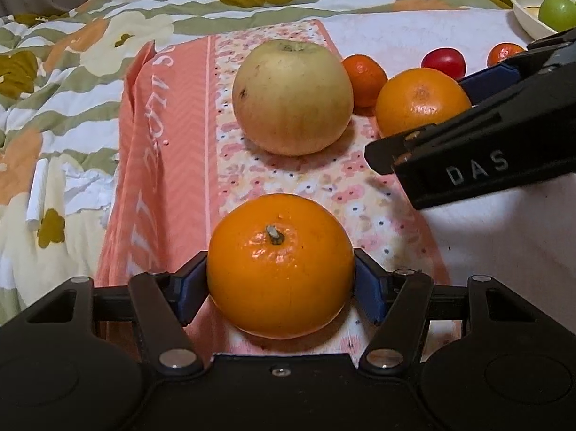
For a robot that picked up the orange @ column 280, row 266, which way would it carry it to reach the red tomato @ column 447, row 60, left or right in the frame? right
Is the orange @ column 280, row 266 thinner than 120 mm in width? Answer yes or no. yes
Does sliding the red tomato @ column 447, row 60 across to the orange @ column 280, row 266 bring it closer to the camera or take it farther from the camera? closer
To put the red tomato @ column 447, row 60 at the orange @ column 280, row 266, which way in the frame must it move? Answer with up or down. down
